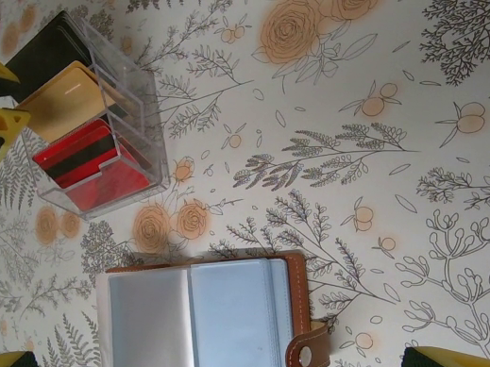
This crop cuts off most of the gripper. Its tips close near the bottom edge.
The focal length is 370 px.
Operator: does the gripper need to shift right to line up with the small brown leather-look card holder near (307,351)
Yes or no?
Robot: yes
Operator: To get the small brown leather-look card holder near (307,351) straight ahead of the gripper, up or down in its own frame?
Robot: down
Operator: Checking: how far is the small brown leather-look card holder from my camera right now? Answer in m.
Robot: 0.181
